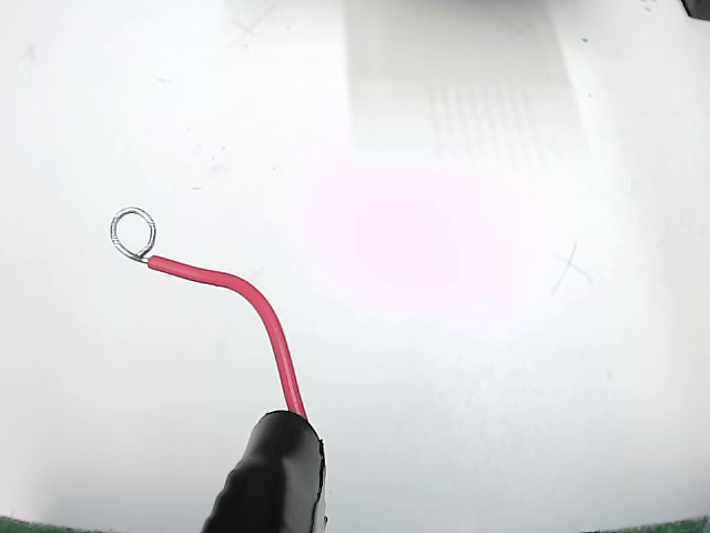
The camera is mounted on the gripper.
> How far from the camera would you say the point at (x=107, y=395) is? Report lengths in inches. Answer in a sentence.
The distance from the camera to the point at (x=107, y=395) is 9.3 inches.
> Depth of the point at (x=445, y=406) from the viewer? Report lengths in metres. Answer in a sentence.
The camera sees the point at (x=445, y=406) at a depth of 0.238 metres.
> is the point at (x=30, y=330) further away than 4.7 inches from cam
Yes.
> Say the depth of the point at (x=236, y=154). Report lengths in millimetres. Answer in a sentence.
The point at (x=236, y=154) is at a depth of 275 millimetres.
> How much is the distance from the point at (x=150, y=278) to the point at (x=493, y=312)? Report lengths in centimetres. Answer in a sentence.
The straight-line distance between the point at (x=150, y=278) and the point at (x=493, y=312) is 11.7 centimetres.
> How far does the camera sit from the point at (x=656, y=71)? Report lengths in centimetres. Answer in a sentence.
The distance from the camera to the point at (x=656, y=71) is 29.9 centimetres.
